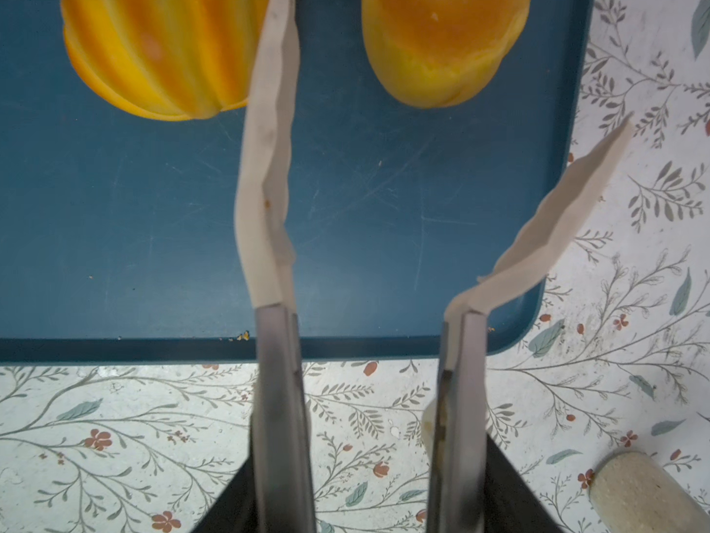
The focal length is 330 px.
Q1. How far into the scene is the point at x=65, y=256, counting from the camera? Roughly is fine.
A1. about 190 millimeters

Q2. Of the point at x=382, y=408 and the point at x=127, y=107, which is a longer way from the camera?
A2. the point at x=382, y=408

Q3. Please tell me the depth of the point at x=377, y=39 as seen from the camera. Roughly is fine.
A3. about 120 millimeters

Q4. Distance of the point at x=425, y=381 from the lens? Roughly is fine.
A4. about 231 millimeters

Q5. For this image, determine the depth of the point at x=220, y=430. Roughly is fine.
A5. about 230 millimeters

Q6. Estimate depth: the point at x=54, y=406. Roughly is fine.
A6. about 218 millimeters

